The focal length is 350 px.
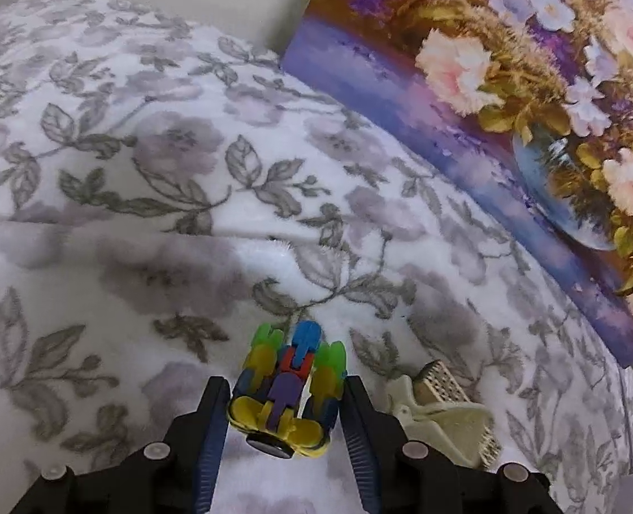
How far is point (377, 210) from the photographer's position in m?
0.251

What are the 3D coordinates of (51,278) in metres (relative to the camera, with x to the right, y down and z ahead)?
(-0.134, 0.007, 0.139)

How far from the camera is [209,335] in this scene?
0.524 ft

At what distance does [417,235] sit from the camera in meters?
0.253

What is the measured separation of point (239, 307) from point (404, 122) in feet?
0.789

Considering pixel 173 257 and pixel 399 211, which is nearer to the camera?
pixel 173 257

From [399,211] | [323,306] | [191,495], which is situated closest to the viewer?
[191,495]

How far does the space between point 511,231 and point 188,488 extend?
0.358m

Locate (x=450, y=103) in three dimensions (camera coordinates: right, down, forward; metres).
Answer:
(0.124, -0.142, 0.280)

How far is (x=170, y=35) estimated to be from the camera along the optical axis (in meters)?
0.295

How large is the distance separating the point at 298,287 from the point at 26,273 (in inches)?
5.93

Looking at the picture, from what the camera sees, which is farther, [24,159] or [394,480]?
[24,159]

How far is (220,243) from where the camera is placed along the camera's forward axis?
17.1cm

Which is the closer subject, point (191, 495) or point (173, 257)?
point (191, 495)

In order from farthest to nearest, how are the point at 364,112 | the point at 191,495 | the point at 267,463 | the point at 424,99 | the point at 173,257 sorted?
the point at 364,112 > the point at 424,99 > the point at 173,257 > the point at 267,463 > the point at 191,495

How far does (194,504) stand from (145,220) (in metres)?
0.158

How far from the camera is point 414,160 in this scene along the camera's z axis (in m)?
0.310

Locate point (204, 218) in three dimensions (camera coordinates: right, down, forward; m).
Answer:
(-0.064, -0.023, 0.193)

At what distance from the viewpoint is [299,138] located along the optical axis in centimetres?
26.3

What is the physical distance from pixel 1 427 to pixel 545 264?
18.09 inches

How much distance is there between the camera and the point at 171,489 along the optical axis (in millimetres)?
59

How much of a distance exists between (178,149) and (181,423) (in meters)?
0.186

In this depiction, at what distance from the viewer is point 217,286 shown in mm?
175
